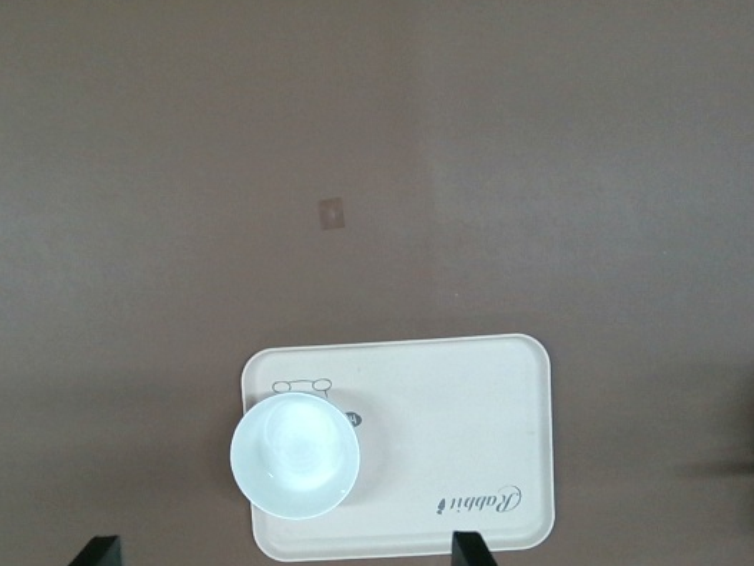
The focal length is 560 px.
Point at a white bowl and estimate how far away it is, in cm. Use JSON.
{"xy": [294, 443], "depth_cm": 54.8}
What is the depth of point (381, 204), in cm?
54.7
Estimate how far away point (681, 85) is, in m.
0.530
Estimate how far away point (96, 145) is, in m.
0.550
